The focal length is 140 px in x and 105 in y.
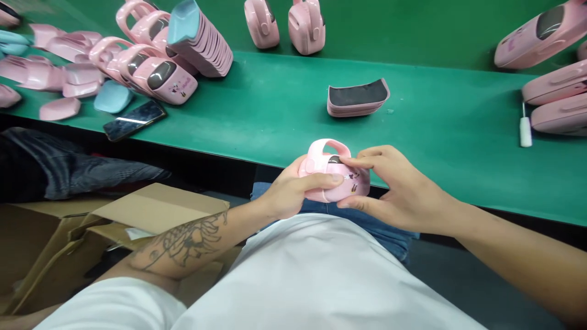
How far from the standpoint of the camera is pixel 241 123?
0.35 meters

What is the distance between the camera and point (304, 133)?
33.2 centimetres

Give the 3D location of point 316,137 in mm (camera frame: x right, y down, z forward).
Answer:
(53, -84, 327)

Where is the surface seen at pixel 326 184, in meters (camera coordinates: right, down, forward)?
(0.037, 0.028, 0.160)

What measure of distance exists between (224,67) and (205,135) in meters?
0.23

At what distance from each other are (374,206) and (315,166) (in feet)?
0.30

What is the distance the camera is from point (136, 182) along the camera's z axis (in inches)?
27.59

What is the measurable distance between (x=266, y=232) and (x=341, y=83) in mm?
504

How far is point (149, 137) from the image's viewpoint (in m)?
0.37

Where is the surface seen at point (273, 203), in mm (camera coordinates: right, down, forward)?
(-24, 60, 174)

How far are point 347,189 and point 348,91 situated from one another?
0.26 m

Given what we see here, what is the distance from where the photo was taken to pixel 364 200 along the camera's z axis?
0.17m

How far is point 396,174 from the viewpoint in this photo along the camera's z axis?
0.473 ft

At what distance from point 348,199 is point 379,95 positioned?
0.27 meters

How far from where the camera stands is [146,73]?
11.57 inches

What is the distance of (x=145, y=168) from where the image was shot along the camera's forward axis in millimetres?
684

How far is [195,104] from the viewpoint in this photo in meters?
0.38

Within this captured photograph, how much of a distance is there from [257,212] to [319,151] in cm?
13.2
